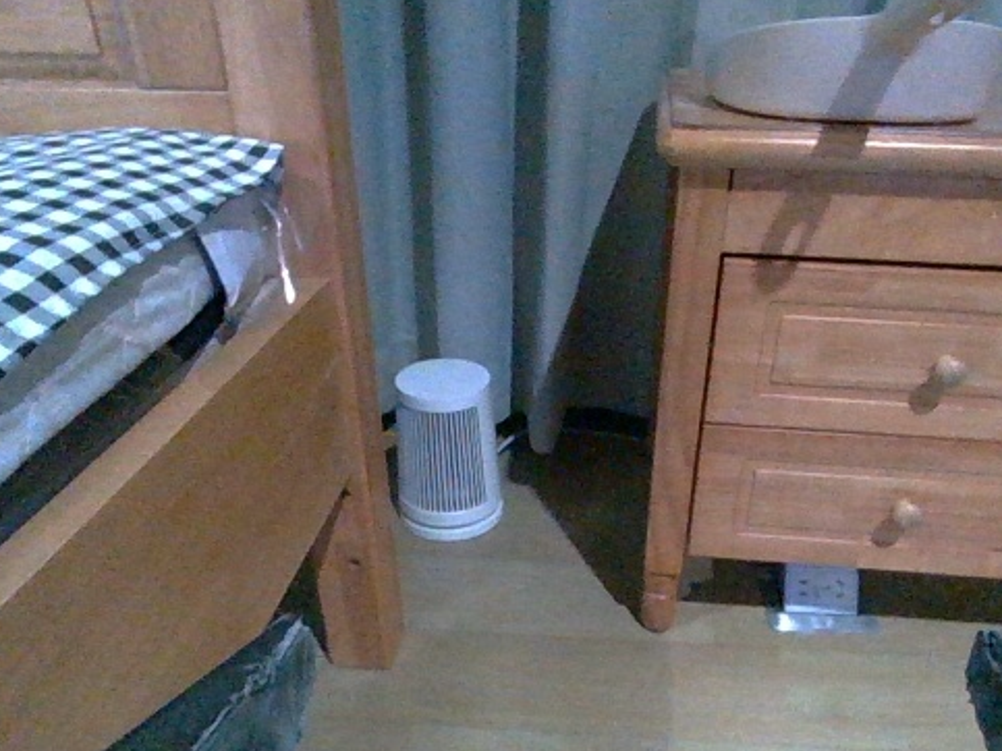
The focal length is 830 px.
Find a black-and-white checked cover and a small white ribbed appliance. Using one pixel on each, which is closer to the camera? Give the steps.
Black-and-white checked cover: at (30, 239), depth ≈ 34.4 cm
Small white ribbed appliance: at (449, 447), depth ≈ 91.6 cm
Depths: 34.4 < 91.6
Closer to the camera: black-and-white checked cover
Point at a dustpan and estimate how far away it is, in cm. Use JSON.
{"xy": [857, 65], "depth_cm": 57.9}
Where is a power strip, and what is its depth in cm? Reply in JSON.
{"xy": [816, 594], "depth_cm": 89.8}
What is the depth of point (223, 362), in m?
0.451
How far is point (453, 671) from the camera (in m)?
0.827
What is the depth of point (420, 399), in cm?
89.7
